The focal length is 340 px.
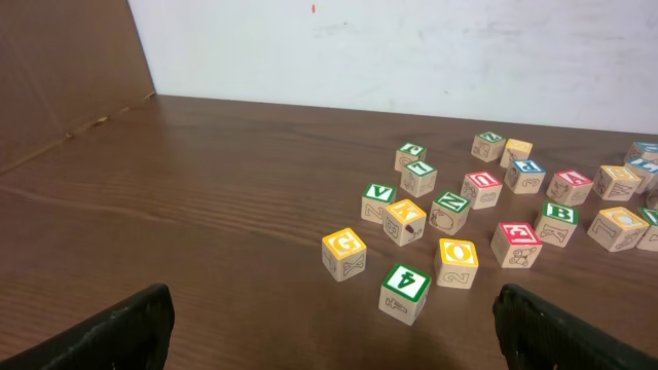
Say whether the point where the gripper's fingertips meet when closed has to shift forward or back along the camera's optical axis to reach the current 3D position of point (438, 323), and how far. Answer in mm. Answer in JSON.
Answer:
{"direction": "forward", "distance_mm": 169}

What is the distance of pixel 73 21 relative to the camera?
51.9 cm

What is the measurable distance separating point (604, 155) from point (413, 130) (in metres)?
0.272

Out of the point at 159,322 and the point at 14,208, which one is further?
the point at 14,208

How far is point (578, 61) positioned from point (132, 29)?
2.512 ft

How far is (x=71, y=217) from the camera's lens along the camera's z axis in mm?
373

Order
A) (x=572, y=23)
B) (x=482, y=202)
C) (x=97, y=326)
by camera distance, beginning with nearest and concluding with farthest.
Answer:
1. (x=97, y=326)
2. (x=482, y=202)
3. (x=572, y=23)

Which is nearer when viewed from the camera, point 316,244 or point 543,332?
point 543,332

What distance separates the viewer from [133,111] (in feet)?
2.047

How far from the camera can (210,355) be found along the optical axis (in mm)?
245

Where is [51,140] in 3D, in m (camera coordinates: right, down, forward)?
(-0.431, -0.070, 0.510)

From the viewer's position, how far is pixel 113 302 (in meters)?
0.282

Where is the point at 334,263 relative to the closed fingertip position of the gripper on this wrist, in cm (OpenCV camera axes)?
(0.4, 3.4, 19.6)

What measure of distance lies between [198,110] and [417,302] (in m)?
0.542

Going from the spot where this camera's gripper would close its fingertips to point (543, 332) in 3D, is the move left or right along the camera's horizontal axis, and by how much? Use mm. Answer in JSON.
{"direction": "right", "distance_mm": 48}

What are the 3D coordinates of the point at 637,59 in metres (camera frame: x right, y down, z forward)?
(0.446, -0.184, 0.481)

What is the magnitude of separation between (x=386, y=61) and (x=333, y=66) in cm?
9.1

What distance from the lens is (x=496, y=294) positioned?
28.5 cm

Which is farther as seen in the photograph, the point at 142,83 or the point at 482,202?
the point at 142,83

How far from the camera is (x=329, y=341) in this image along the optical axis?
0.253 m

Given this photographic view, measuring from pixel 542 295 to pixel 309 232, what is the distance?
219mm

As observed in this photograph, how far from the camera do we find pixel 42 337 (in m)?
0.257

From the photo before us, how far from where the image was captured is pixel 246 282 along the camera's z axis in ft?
0.980

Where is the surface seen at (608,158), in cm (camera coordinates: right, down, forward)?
(39.2, -3.8, 46.8)

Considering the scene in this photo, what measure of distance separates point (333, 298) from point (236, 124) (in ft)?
1.257

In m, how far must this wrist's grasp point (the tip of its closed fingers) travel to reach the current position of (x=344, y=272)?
0.204

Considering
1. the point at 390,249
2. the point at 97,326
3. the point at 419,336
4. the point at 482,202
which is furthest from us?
the point at 482,202
